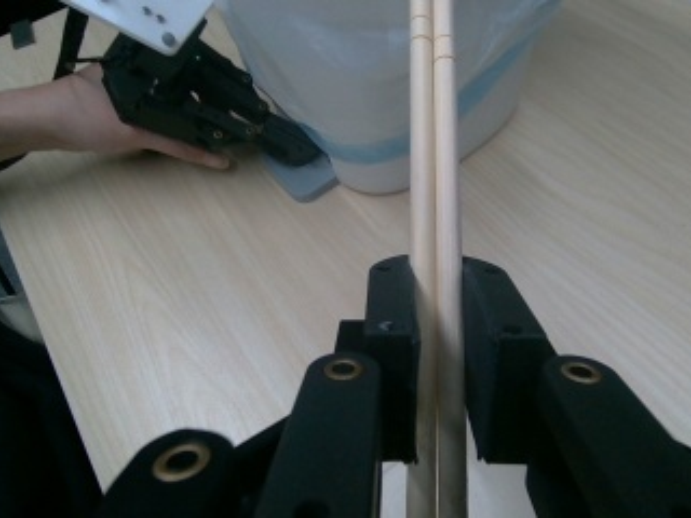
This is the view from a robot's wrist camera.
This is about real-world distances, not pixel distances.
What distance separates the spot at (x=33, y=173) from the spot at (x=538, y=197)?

Looks like 41.0 cm.

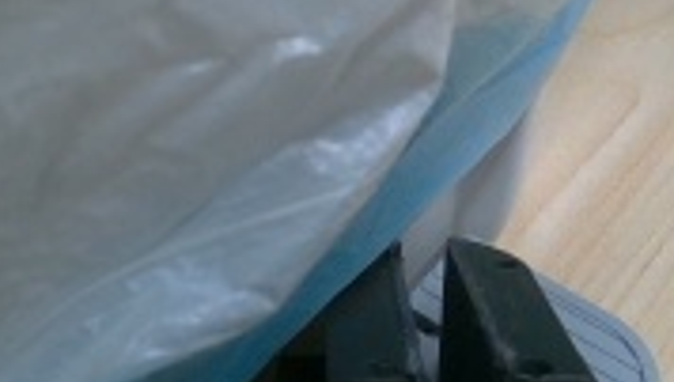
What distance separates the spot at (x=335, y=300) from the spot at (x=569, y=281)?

Looks like 5.8 cm.

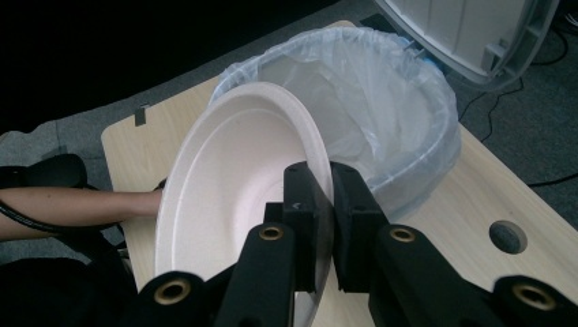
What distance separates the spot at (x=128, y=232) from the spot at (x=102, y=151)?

Looks like 109.4 cm.

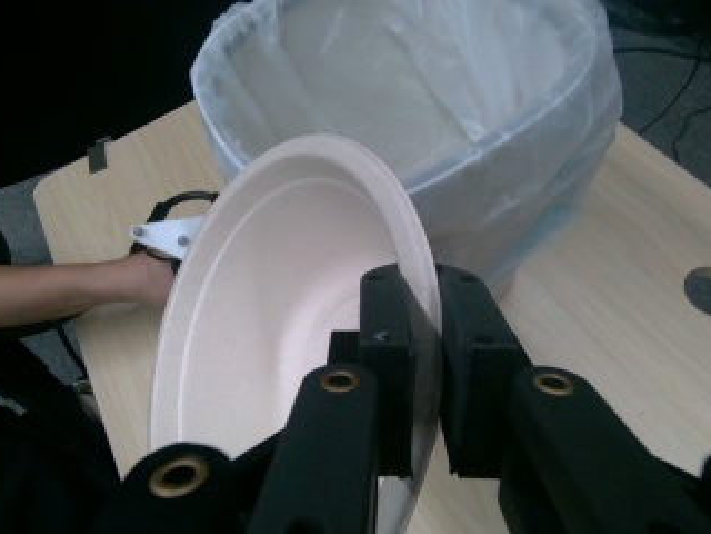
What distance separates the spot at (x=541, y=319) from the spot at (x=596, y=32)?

Looks like 24.8 cm.

